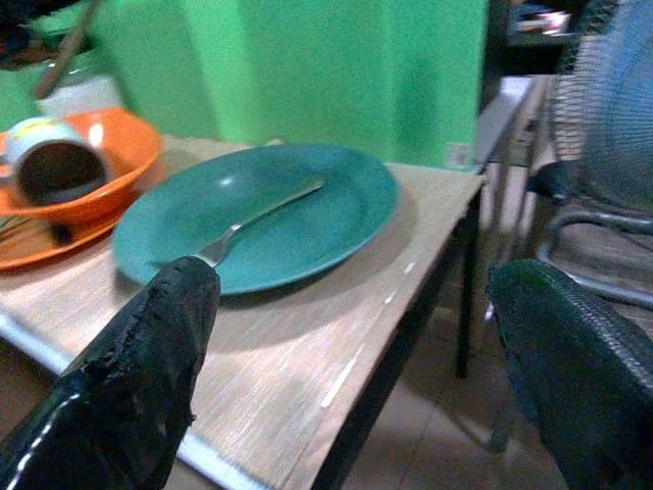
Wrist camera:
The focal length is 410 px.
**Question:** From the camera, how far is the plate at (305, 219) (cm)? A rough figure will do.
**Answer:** The camera is 35 cm from the plate at (305, 219).

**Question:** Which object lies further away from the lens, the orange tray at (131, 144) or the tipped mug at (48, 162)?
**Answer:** It's the orange tray.

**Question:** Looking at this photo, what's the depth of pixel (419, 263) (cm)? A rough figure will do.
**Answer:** Close to 30 cm.

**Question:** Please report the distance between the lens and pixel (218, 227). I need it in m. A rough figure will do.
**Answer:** Around 0.36 m.

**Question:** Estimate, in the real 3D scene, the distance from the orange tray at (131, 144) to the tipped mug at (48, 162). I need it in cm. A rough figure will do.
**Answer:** Just about 8 cm.

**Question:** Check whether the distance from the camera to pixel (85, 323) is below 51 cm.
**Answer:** Yes

